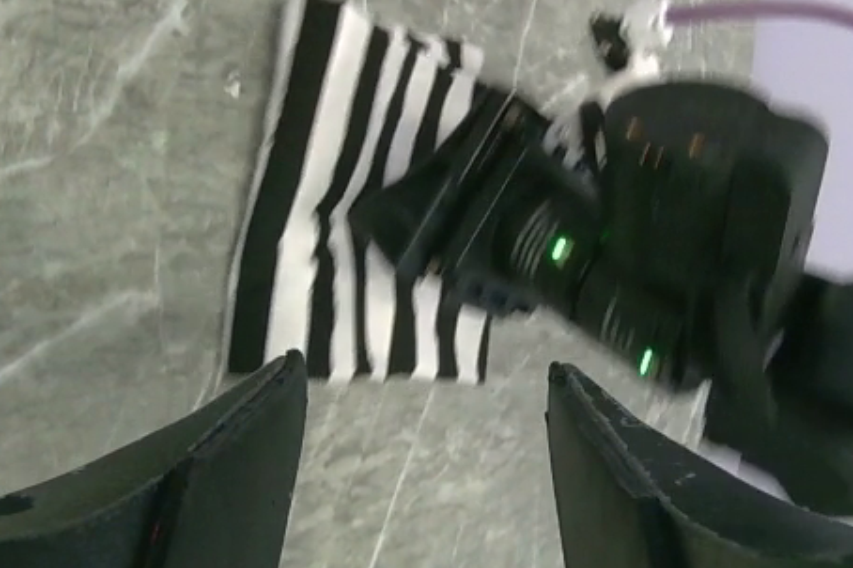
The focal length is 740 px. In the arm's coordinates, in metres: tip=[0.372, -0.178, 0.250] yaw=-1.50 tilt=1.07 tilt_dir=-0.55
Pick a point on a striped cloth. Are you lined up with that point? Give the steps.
Striped cloth: at (367, 98)
Going straight down, the gripper lands at: (35, 290)
Gap right in the image: about 0.164 m
Gap up in the image: about 0.098 m
Image right, in the arm's axes = (cos(yaw), sin(yaw)) = (cos(-1.50), sin(-1.50)) = (0.071, -0.997)
Image up, in the arm's axes = (-sin(yaw), cos(yaw)) = (0.997, 0.071)
Move = gap right * image right + gap up * image up = 0.164 * (0.071, -0.997) + 0.098 * (0.997, 0.071) = (0.109, -0.157) m
Target = tip + move = (0.372, -0.178) + (0.109, -0.157) = (0.481, -0.335) m
Length of the move = sqrt(0.109^2 + (-0.157)^2) = 0.191 m
Lined up (within 0.02 m)? 0.191 >= 0.02, so no
